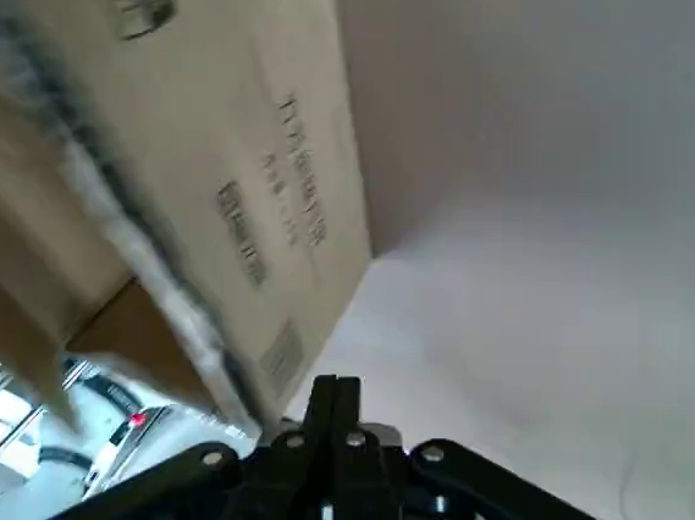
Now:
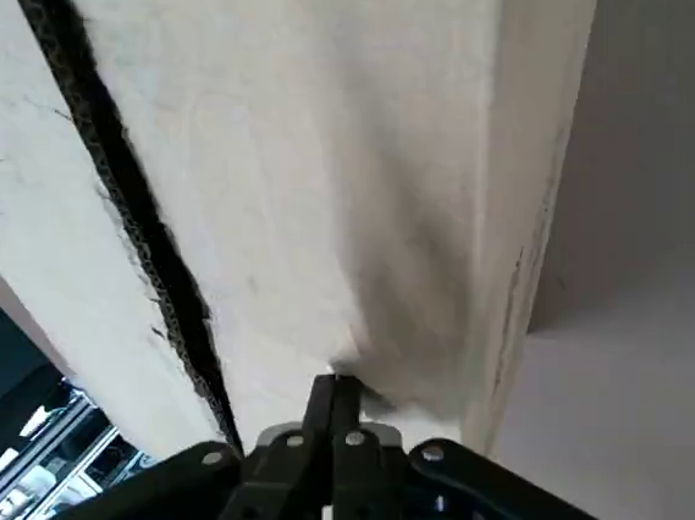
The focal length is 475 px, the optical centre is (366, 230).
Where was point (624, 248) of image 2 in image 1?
[392, 181]
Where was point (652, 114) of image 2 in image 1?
[381, 83]
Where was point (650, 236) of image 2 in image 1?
[404, 172]
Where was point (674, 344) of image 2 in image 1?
[440, 254]
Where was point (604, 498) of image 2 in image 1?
[433, 379]
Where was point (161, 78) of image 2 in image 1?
out of view
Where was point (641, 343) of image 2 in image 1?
[422, 254]
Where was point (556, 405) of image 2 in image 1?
[385, 307]
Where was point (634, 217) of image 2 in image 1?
[391, 159]
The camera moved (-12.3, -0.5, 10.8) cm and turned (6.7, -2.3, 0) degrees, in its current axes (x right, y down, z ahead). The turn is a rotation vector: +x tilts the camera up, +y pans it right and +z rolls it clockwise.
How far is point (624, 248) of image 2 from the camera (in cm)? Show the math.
Same point in image 1: (392, 181)
Lens distortion: small
With the camera's turn undone = (392, 181) rotated by (-6.7, 2.3, 0) degrees = (411, 237)
Shift in x = 411 - 624 = -213 px
Pixels from centre = 411 - 366 = 45 px
Depth = (focal length * move right - pixels from centre * move ahead) / shift = (475 * (-12.3) - 45 * 10.8) / (-213) = (-5842.5 - 486) / (-213) = -6328.5 / (-213) = 29.7 cm
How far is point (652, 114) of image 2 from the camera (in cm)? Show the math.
Same point in image 1: (381, 83)
Lens distortion: small
With the camera's turn undone = (381, 83) rotated by (-6.7, 2.3, 0) degrees = (399, 142)
Shift in x = 399 - 652 = -253 px
Pixels from centre = 399 - 366 = 33 px
Depth = (focal length * move right - pixels from centre * move ahead) / shift = (475 * (-12.3) - 33 * 10.8) / (-253) = (-5842.5 - 356.4) / (-253) = -6198.9 / (-253) = 24.5 cm
